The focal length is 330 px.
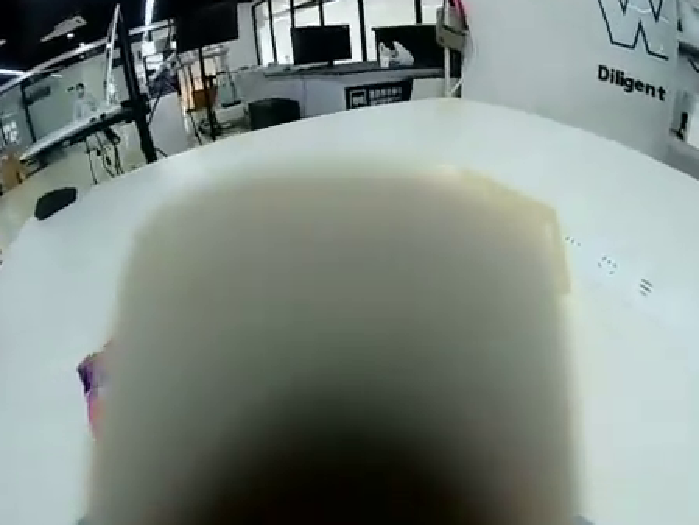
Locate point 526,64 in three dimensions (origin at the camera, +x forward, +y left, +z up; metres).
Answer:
(1.761, -1.291, 1.367)

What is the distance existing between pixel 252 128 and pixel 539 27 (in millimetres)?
2375

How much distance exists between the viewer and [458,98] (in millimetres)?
876

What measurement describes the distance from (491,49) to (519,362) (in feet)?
8.158

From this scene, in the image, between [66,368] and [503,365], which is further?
[66,368]

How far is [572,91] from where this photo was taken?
5.416 ft

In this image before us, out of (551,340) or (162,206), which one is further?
(162,206)

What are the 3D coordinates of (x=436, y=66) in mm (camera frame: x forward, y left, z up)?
(2072, -676, 1452)

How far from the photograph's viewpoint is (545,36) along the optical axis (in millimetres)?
1558

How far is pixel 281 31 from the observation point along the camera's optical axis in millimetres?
4732

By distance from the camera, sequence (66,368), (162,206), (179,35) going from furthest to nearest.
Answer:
(179,35), (162,206), (66,368)

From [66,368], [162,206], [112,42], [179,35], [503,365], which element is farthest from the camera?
[179,35]

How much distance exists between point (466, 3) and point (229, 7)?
1.758 m

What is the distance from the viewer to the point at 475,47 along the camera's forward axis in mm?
1865

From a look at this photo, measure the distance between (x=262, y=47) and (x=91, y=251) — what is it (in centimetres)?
673.9

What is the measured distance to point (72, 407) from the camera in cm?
13.8

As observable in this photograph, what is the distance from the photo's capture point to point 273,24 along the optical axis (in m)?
4.751

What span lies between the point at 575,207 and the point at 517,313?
0.822 feet

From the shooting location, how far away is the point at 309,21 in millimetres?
4066

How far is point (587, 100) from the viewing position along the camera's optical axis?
1.589 metres

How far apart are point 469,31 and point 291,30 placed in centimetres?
136.0

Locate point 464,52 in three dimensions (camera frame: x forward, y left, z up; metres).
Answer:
(1.935, -0.874, 1.519)

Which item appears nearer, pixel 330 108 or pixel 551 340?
pixel 551 340
